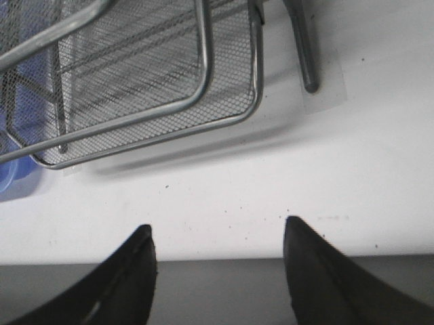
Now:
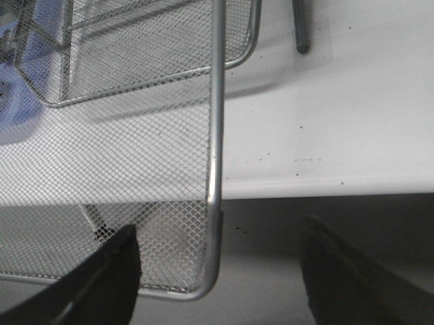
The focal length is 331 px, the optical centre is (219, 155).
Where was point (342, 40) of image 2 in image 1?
[357, 74]
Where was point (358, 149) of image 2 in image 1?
[391, 205]
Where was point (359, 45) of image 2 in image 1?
[377, 79]
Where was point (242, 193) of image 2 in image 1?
[264, 254]
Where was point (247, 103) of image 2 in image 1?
[256, 152]
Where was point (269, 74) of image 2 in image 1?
[277, 117]
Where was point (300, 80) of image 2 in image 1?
[314, 124]
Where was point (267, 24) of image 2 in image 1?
[268, 58]
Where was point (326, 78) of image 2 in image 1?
[343, 121]
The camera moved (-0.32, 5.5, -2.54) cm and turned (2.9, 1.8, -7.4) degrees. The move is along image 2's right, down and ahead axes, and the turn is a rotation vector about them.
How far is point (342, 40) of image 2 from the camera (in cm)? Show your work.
In image 1: (357, 74)
Lens distortion: small
Without the rotation = (357, 74) rotated by (-2.9, -1.8, 7.4) degrees = (352, 110)
Shift in y = 110 − 40 = 70 px
Pixels from centre = 110 − 155 = -45 px
Depth = (focal length × move down − pixels from centre × move ahead) ÷ shift = (331 × 5.5 − (-45) × (-2.54)) ÷ 70 = (1820.5 − 114.3) ÷ 70 = 1706.2 ÷ 70 = 24.4 cm
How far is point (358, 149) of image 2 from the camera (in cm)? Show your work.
In image 1: (391, 205)
Lens distortion: small
Without the rotation = (391, 205) rotated by (-2.9, -1.8, 7.4) degrees = (371, 242)
Shift in y = 242 − 149 = 93 px
Pixels from centre = 242 − 155 = 87 px
Depth = (focal length × move down − pixels from centre × move ahead) ÷ shift = (331 × 5.5 − 87 × (-2.54)) ÷ 93 = (1820.5 − (-220.98)) ÷ 93 = 2041.48 ÷ 93 = 22.0 cm
